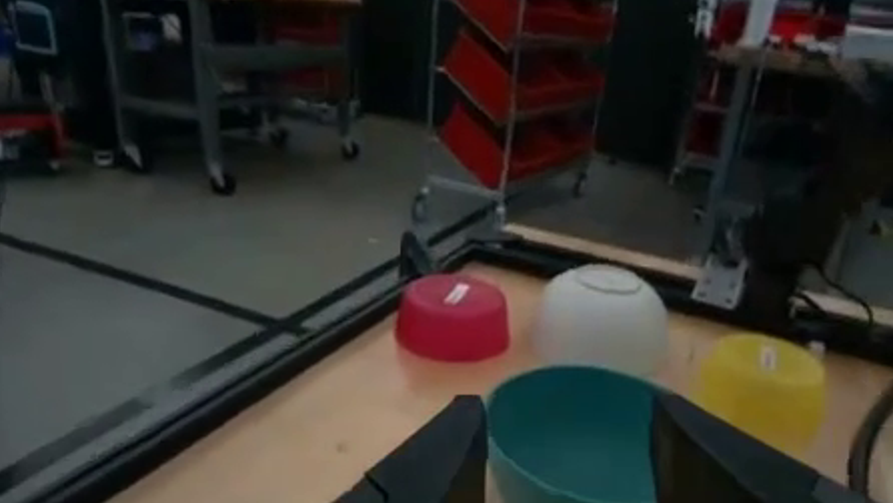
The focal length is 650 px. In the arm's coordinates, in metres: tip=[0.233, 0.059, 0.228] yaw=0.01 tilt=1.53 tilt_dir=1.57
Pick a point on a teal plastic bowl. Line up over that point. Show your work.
Teal plastic bowl: at (567, 413)
Spot straight below the gripper: below the image
Gap right in the image ≈ 0.052 m
Gap up in the image ≈ 0.323 m
Image right, in the arm's axes = (cos(yaw), sin(yaw)) = (cos(0.01), sin(0.01)) = (1.000, 0.010)
Image up, in the arm's axes = (-sin(yaw), cos(yaw)) = (-0.010, 1.000)
Move = gap right × image right + gap up × image up = 0.052 × (1.000, 0.010) + 0.323 × (-0.010, 1.000) = (0.049, 0.324) m
New position = tip + move = (0.233, 0.059) + (0.049, 0.324) = (0.282, 0.383) m
Length of the move = √(0.049² + 0.324²) = 0.328 m
Lined up to begin with (within 0.02 m)? 0.328 ≥ 0.02, so no
